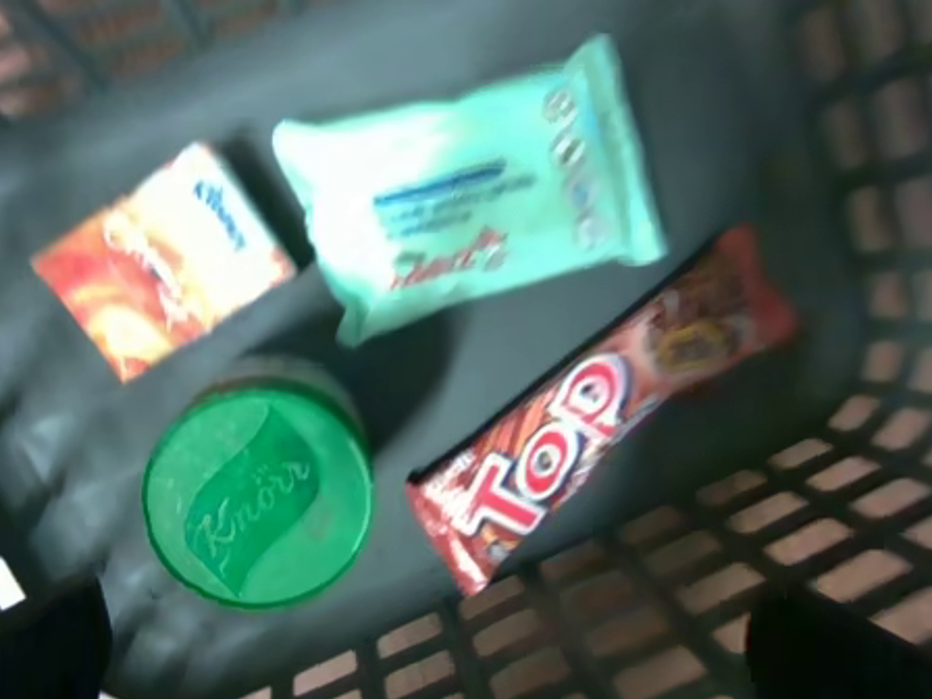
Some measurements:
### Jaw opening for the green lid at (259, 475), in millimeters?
63 mm

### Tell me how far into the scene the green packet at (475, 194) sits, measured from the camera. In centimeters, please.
24.8 cm

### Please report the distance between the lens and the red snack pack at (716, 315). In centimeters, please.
27.3 cm

